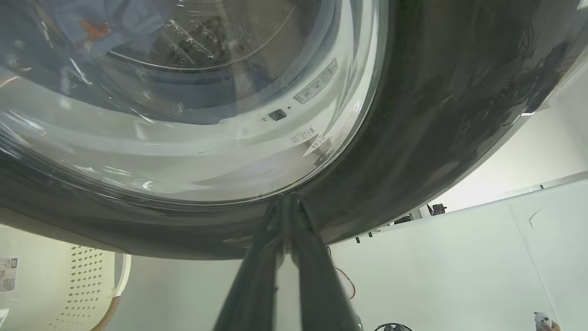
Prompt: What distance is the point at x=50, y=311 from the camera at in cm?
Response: 33.3

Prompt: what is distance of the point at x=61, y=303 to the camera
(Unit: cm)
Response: 34.5

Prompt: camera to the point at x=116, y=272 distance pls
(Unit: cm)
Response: 34.8

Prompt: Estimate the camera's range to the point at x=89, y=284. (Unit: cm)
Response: 35.5

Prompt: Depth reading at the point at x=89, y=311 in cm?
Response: 32.6

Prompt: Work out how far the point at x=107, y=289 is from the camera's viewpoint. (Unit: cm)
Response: 33.9

